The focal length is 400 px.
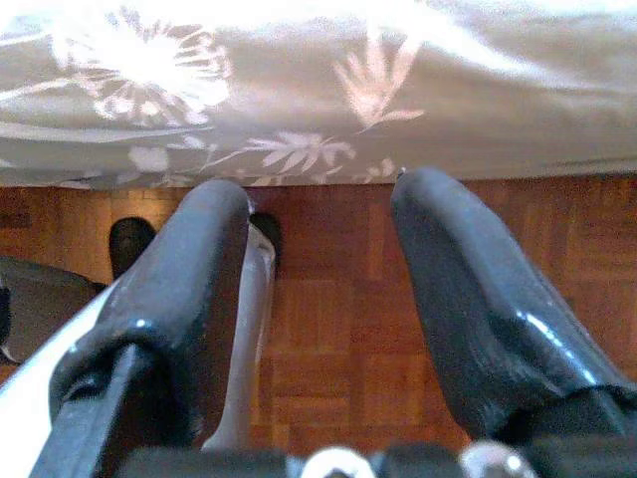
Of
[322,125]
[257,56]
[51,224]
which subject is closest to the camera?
[257,56]

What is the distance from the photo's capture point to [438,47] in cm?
23.0

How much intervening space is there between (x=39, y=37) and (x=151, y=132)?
81mm

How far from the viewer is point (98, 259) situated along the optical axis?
656mm

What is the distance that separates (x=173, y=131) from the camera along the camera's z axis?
278mm

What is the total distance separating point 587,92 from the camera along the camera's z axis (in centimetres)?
25.5

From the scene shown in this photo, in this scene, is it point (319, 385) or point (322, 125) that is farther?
point (319, 385)

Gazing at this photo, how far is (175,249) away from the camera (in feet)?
0.21

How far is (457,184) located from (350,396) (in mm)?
718

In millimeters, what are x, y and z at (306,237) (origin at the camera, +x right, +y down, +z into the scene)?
(-18, 4, 676)

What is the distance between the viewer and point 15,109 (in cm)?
24.5

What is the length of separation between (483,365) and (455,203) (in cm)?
2.9

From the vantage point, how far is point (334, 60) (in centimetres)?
23.2

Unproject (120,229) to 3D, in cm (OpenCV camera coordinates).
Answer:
(-31.7, -0.9, 64.0)

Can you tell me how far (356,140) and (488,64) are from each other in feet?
0.32

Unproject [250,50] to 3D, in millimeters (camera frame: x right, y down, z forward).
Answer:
(-38, -107, 227)

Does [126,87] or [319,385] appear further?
[319,385]

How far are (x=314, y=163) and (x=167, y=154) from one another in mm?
119

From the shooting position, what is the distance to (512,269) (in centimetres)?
6.0

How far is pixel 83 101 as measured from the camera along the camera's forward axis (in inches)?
9.68

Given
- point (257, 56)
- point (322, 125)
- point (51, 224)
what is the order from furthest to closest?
point (51, 224), point (322, 125), point (257, 56)

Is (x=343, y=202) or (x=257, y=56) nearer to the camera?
(x=257, y=56)

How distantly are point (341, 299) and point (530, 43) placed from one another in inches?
20.77
